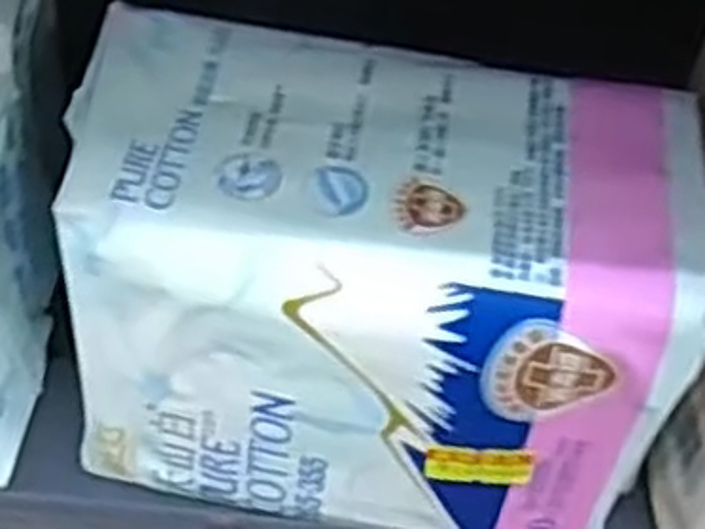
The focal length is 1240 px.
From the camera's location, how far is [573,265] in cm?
22.8

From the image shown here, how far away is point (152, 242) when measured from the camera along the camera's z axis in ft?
0.75

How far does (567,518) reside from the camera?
10.79 inches

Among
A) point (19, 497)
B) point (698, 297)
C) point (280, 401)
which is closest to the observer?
point (698, 297)

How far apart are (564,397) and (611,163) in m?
0.05

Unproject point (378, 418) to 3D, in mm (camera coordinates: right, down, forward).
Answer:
(5, 31, 249)

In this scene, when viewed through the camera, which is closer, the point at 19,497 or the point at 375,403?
the point at 375,403

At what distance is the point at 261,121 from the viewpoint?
24.8 centimetres

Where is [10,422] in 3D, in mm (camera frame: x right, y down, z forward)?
(-82, 38, 295)

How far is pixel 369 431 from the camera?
252 mm

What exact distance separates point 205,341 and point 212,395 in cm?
2.0

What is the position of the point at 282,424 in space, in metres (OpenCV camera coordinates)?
(-0.015, 0.033, 0.258)

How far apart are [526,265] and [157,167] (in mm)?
72

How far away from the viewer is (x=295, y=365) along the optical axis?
239mm

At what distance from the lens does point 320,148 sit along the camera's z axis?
24.3 centimetres

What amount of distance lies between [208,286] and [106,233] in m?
0.02

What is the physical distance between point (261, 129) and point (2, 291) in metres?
0.08

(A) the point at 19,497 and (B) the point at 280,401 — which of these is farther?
(A) the point at 19,497

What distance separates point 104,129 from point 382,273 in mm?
62

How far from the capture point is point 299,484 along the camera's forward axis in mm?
274

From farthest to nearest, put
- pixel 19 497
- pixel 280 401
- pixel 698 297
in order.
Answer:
pixel 19 497, pixel 280 401, pixel 698 297

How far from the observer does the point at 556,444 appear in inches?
10.00
